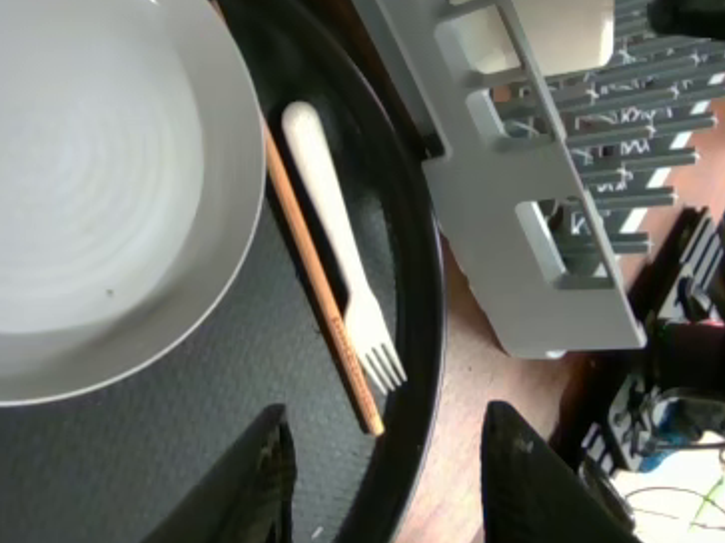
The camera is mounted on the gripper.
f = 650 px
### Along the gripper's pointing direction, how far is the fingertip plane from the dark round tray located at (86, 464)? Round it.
12 centimetres

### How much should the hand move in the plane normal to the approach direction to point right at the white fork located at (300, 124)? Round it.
left 5 centimetres, then down 4 centimetres

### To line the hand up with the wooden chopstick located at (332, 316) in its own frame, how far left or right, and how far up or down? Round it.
left 3 centimetres, then down 13 centimetres

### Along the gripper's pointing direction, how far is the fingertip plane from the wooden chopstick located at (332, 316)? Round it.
21 centimetres

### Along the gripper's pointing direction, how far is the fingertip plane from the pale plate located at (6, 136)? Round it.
16 centimetres

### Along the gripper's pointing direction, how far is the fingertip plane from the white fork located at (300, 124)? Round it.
25 centimetres

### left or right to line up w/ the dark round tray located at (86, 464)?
left

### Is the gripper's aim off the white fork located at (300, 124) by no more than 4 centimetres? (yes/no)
no

